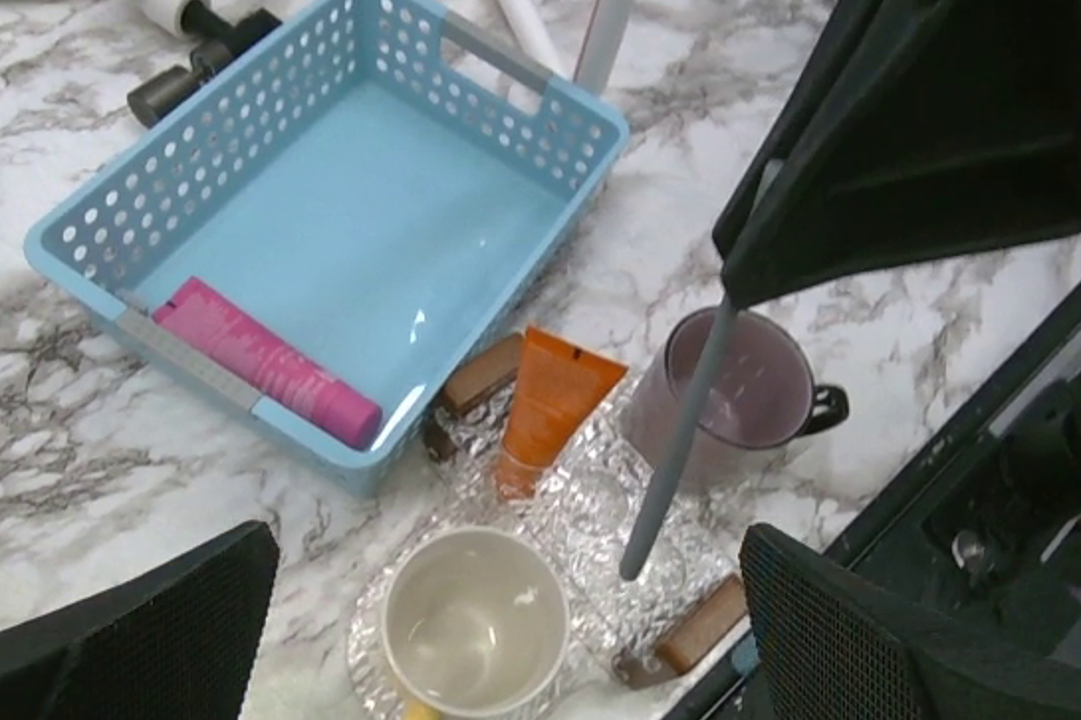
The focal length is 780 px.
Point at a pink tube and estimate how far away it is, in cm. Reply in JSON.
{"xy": [199, 314], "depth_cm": 45.6}
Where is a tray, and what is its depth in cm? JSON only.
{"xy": [365, 197], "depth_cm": 52.6}
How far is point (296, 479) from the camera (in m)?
0.44
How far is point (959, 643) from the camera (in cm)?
8.8
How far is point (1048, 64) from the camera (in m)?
0.15
